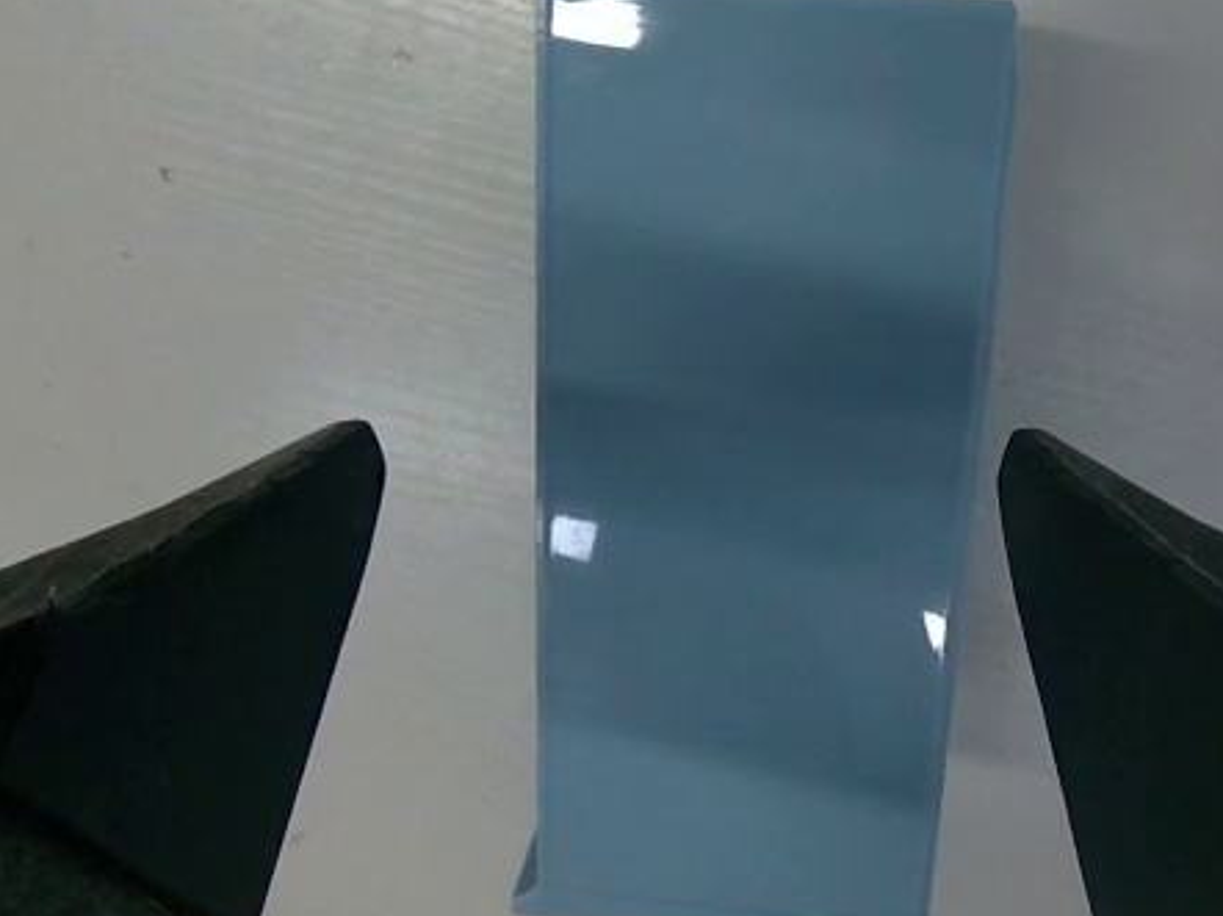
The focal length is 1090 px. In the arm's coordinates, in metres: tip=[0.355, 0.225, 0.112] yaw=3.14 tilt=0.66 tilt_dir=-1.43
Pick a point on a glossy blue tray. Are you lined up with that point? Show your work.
Glossy blue tray: at (759, 460)
Going straight down, the gripper lands at: (709, 401)
Gap right in the image ≈ 0.008 m
Gap up in the image ≈ -0.010 m
Image right, in the arm's axes = (cos(yaw), sin(yaw)) = (cos(3.14), sin(3.14)) = (-1.000, 0.002)
Image up, in the arm's axes = (-sin(yaw), cos(yaw)) = (-0.002, -1.000)
Move = gap right · image right + gap up · image up = 0.008 · (-1.000, 0.002) + (-0.010) · (-0.002, -1.000) = (-0.008, 0.010) m
Goal = tip + move = (0.355, 0.225) + (-0.008, 0.010) = (0.347, 0.235) m
Length of the move = √((-0.008)² + 0.010²) = 0.013 m
Lined up (within 0.02 m)? 0.013 < 0.02, so yes
